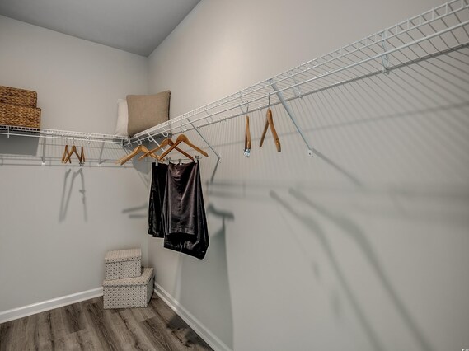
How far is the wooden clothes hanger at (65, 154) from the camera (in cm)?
233.0
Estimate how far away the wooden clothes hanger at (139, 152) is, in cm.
200.0
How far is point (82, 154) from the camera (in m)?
2.405
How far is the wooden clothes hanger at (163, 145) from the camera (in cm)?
173.4
